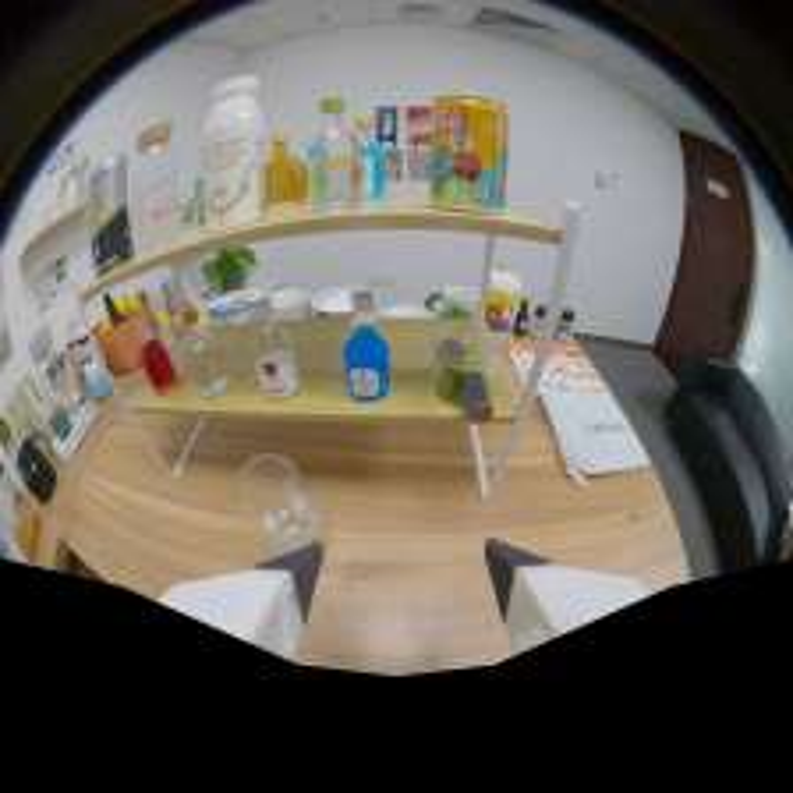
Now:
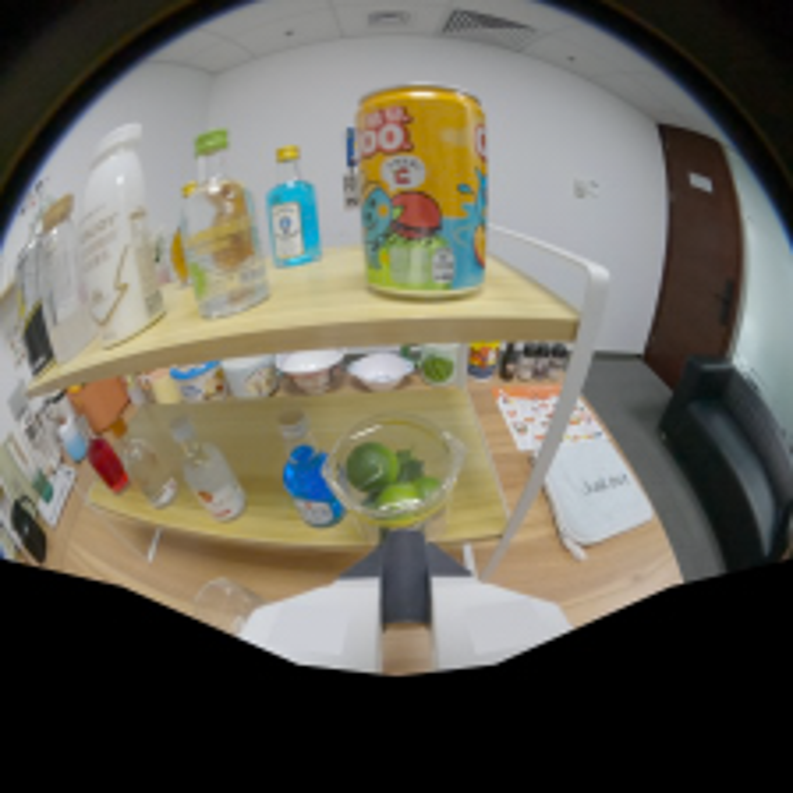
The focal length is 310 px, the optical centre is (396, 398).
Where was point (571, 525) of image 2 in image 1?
[574, 455]
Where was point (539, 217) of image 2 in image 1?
[560, 202]
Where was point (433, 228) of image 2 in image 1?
[476, 173]
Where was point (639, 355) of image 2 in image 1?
[649, 346]
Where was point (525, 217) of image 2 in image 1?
[546, 201]
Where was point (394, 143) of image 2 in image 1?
[457, 126]
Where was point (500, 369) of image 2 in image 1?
[514, 326]
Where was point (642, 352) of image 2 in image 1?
[652, 343]
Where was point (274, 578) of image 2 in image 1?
[303, 483]
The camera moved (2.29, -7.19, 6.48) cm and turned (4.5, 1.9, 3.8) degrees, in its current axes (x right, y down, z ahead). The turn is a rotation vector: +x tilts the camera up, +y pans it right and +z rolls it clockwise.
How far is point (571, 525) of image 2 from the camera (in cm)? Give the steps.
Same point in image 1: (574, 455)
Lens distortion: too large to triangulate
Estimated depth ≈ 34.3 cm
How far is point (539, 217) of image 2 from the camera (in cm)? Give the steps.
Same point in image 1: (560, 202)
Lens distortion: too large to triangulate
Estimated depth ≈ 160.3 cm
